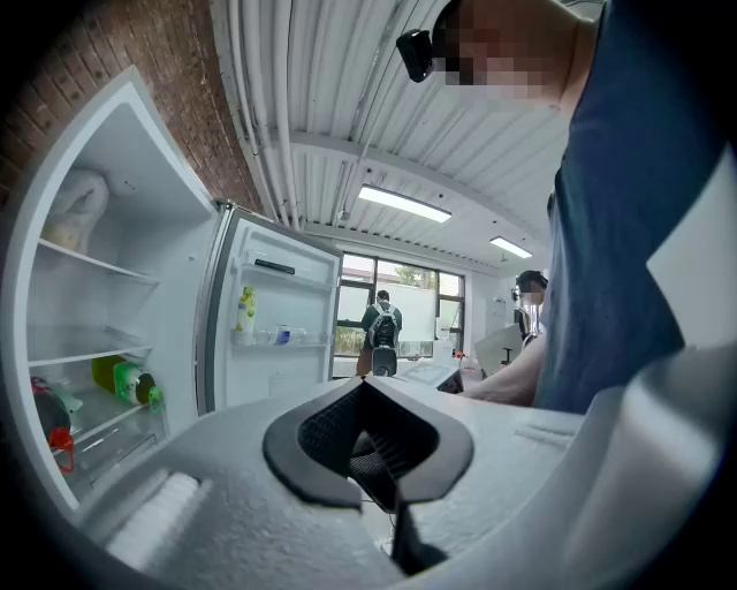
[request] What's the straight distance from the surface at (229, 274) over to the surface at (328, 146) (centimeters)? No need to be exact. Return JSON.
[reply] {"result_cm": 156}
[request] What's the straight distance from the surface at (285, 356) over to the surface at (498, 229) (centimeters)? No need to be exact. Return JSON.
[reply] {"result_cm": 357}
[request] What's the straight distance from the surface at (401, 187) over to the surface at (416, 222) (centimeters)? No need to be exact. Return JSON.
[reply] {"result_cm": 90}
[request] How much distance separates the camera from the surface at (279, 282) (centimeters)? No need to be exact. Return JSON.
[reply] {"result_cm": 54}
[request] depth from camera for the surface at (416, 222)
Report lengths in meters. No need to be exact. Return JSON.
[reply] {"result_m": 2.79}
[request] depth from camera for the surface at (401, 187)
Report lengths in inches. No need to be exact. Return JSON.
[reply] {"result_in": 79}
